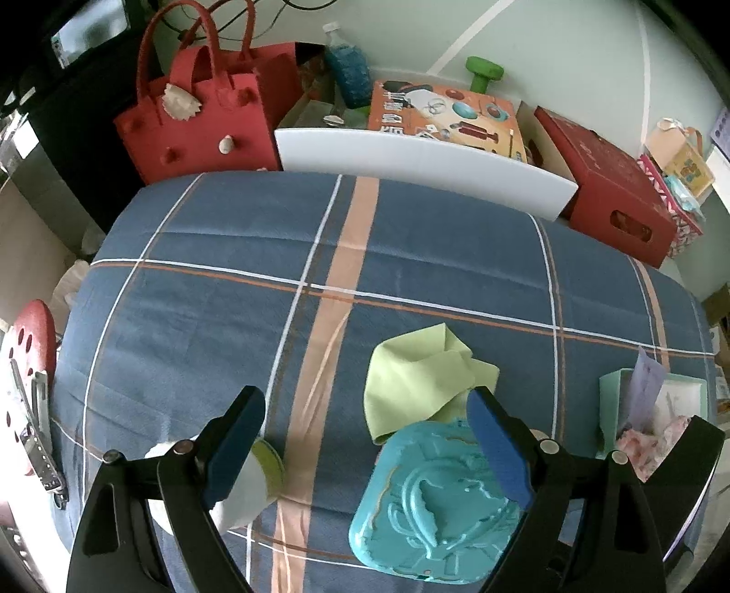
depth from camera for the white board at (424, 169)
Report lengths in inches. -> 11.9in
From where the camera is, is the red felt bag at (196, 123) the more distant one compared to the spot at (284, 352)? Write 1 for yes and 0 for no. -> 1
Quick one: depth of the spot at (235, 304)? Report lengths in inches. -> 8.7in
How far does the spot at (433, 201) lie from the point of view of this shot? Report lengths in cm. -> 28.0cm
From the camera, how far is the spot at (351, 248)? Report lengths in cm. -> 24.7cm
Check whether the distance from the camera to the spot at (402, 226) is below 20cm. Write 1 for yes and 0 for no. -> 0
